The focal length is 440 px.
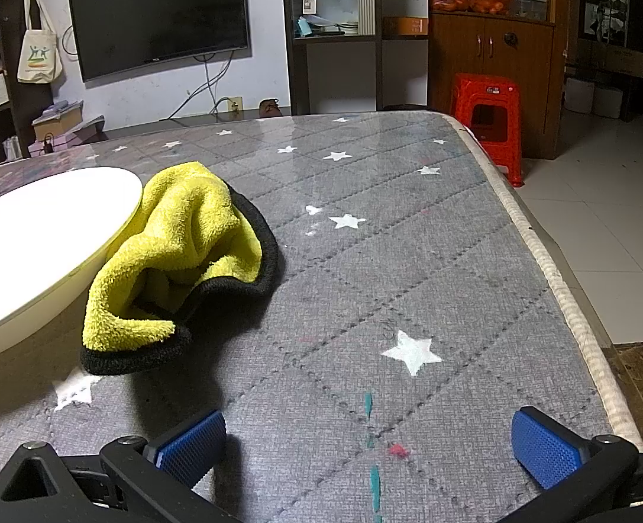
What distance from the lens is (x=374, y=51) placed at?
2313mm

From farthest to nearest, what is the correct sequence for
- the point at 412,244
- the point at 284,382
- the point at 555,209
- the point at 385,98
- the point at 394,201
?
the point at 385,98, the point at 555,209, the point at 394,201, the point at 412,244, the point at 284,382

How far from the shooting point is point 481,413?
159mm

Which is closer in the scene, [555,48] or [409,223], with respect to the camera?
[409,223]

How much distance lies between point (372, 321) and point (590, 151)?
3279mm

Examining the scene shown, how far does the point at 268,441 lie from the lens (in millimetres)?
156

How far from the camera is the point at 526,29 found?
2.067 metres

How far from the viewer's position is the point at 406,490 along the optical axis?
133 mm

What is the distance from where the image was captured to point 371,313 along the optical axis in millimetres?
218

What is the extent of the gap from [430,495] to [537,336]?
10.3 cm

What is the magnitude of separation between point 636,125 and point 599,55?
3.899ft

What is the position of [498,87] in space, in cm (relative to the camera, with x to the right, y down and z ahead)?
(86.2, -89.4, 197.5)

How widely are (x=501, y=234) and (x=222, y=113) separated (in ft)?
8.382

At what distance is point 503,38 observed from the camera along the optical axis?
2091 millimetres

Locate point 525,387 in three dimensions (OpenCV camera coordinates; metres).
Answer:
(0.086, 0.052, 0.167)

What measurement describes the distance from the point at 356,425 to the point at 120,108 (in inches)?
112.63

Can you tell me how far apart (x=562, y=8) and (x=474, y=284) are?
276.0cm

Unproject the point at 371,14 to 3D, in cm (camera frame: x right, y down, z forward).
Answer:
(24.1, -137.3, 216.9)

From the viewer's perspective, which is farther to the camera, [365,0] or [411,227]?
[365,0]

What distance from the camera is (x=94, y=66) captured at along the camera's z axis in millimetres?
2206

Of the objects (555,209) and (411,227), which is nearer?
(411,227)

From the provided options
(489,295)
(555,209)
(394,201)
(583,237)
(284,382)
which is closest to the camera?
(284,382)

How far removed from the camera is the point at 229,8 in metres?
2.201
